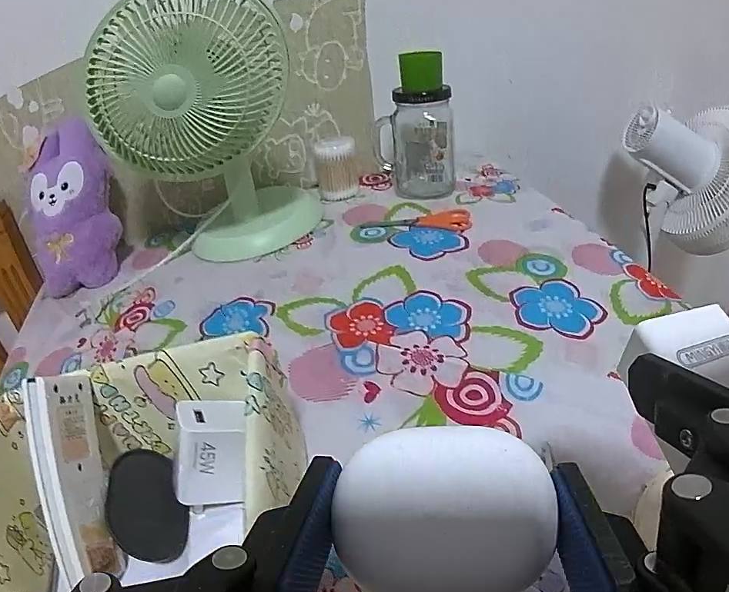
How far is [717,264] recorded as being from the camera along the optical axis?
41.42 inches

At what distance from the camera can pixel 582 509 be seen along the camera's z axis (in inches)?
3.20

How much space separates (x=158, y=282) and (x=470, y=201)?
39.6cm

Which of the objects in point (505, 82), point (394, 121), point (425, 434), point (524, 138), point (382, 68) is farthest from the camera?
point (524, 138)

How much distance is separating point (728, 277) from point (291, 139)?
4.111 ft

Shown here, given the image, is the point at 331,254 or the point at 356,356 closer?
the point at 356,356

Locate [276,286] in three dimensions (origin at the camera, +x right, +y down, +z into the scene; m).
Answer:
(-0.089, -0.011, 0.477)

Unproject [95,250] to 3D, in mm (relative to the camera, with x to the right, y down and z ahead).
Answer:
(-346, -66, 535)

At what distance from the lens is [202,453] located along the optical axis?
0.772 ft

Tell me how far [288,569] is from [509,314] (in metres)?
0.345

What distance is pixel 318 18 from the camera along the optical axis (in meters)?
0.569

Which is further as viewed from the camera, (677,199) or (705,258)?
(705,258)

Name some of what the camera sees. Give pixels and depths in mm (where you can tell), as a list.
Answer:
- white case [442, 517]: 94 mm
- box [275, 416]

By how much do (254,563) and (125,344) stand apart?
1.383 feet

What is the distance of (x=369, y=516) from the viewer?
0.319ft

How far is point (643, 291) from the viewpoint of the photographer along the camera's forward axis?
0.388m

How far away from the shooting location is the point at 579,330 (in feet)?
1.170

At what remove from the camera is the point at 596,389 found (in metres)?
0.302
